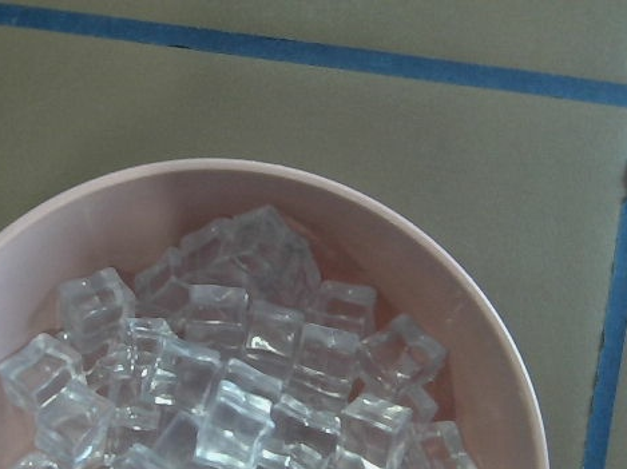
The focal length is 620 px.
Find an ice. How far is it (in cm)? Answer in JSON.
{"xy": [47, 364], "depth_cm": 23.6}
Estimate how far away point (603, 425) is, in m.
0.280
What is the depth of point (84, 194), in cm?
18.7
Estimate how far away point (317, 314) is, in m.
0.229
